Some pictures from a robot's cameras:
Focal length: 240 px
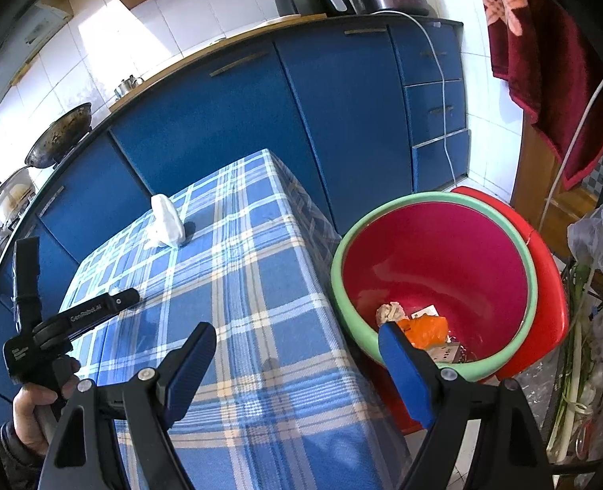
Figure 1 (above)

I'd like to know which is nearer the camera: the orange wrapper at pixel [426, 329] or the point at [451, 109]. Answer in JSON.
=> {"answer": "orange wrapper at pixel [426, 329]"}
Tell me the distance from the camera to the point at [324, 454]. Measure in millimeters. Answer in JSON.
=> {"answer_mm": 97}
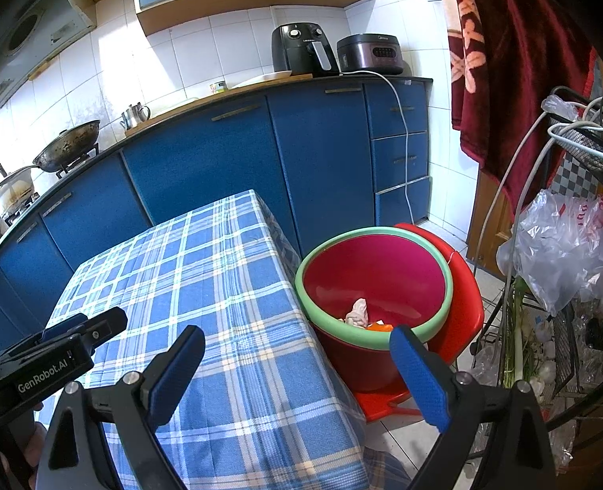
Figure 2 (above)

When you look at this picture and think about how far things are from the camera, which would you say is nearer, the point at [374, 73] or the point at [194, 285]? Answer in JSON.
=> {"answer": "point at [194, 285]"}
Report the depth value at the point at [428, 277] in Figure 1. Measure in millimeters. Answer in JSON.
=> {"answer_mm": 384}
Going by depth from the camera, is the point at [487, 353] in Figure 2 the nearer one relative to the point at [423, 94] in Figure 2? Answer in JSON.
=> {"answer": true}
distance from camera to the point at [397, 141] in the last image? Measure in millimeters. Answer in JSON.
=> {"answer_mm": 921}
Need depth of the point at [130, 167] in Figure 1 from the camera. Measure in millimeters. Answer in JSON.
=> {"answer_mm": 500}
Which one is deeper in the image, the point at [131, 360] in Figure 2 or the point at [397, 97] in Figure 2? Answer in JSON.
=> {"answer": "point at [397, 97] in Figure 2"}
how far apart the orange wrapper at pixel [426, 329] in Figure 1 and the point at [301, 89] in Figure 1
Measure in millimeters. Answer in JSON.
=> {"answer_mm": 622}
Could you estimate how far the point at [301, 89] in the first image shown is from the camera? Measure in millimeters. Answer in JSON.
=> {"answer_mm": 551}
